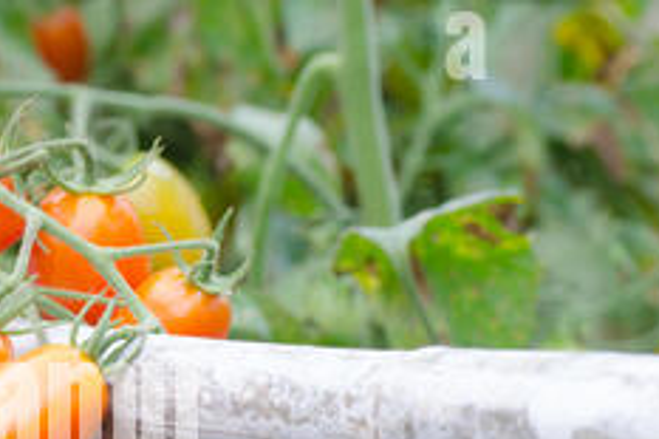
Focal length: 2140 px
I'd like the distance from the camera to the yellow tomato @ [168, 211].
Roughly 21.3 inches.
